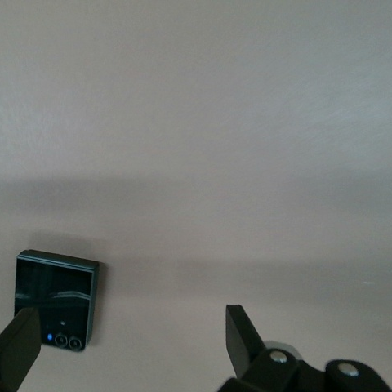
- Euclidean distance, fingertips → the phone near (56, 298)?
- 5.2 in
